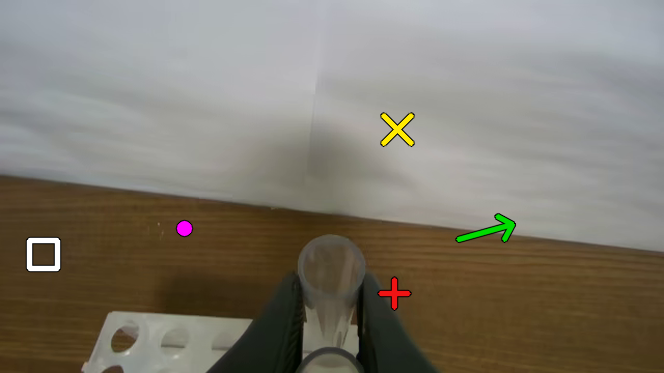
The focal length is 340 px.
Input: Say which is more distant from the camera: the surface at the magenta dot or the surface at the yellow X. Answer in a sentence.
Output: The more distant is the surface at the magenta dot.
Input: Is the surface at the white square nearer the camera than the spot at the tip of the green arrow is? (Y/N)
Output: Y
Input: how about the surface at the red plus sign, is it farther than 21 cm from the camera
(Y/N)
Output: Y
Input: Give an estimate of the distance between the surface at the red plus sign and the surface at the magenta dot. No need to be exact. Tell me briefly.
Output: Close to 23 cm.
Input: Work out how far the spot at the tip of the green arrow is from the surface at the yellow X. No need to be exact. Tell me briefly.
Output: About 20 cm apart.
